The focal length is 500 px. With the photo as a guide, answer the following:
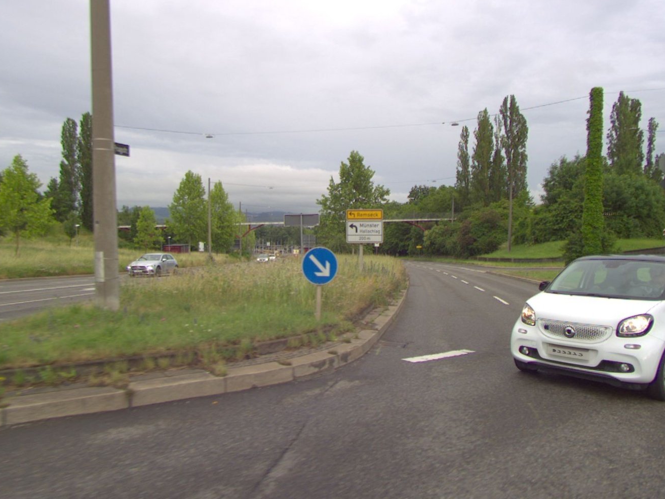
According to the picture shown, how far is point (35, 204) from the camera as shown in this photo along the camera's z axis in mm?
33246

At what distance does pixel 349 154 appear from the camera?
4834 cm

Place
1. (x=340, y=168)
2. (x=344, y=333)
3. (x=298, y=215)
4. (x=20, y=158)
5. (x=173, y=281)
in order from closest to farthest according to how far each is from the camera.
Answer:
(x=344, y=333) → (x=173, y=281) → (x=298, y=215) → (x=20, y=158) → (x=340, y=168)

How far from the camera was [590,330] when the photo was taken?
5.88 metres

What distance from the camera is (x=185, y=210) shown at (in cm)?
6498

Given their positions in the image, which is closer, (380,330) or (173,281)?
(380,330)

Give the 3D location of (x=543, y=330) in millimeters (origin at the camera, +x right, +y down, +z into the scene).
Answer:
(2517, 932, 6237)

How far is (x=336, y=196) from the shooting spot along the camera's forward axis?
159ft

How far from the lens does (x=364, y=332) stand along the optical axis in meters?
8.38

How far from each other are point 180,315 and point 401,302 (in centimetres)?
749

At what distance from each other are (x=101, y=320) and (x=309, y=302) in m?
3.87

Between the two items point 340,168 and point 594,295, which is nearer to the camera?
point 594,295

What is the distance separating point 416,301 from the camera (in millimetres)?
15962

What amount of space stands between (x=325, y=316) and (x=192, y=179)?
207ft

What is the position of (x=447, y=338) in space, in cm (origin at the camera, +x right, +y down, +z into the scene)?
(197, 147, 882)

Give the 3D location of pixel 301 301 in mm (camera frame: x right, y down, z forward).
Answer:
(-614, 951, 9568)

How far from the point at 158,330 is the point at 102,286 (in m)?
2.82

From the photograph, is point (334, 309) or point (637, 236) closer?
point (334, 309)

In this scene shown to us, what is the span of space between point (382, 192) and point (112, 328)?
4291 cm

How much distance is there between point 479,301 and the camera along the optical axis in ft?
54.4

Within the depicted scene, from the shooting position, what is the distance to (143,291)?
10640 mm

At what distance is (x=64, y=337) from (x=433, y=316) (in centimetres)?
841

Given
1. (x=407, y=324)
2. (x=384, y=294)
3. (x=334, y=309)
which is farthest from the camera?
(x=384, y=294)
